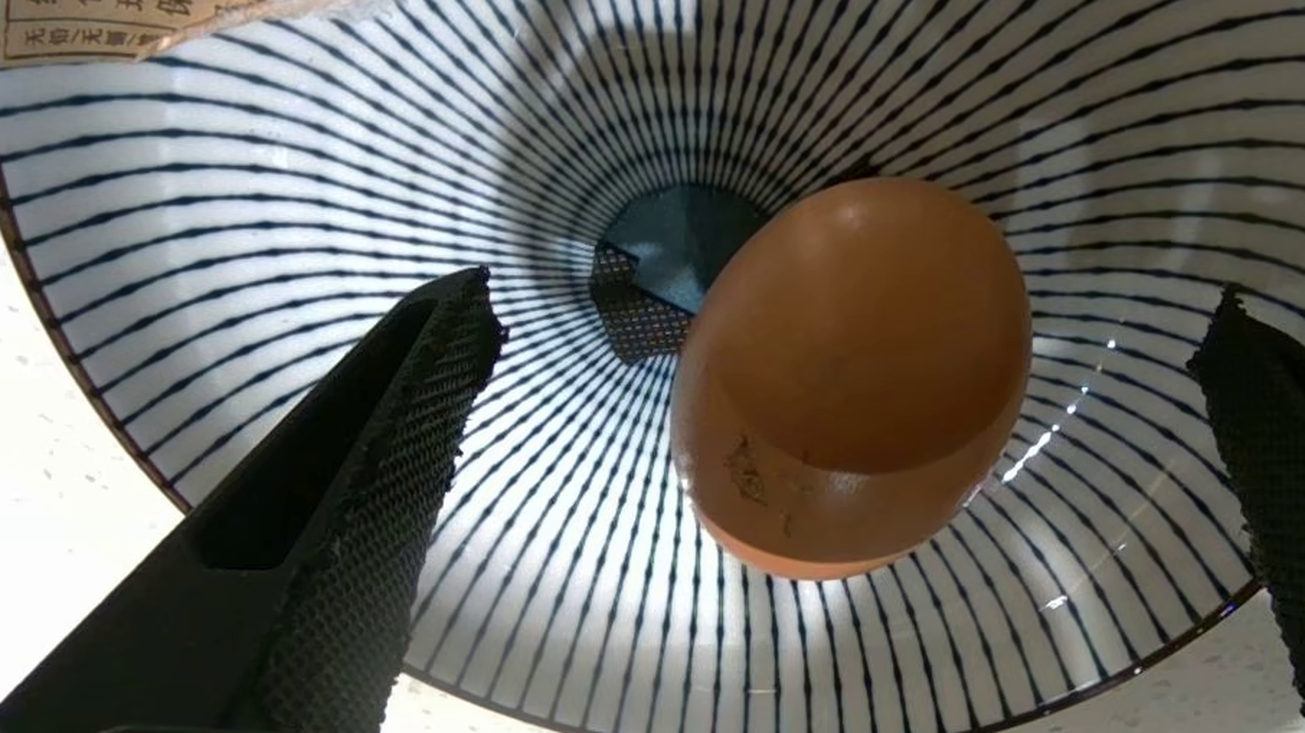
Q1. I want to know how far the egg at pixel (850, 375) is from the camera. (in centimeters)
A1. 10.3 cm

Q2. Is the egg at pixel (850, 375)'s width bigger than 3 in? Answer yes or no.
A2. no

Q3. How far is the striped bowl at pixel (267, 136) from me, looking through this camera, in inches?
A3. 5.2 in

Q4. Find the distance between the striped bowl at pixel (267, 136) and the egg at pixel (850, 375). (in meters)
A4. 0.093 m

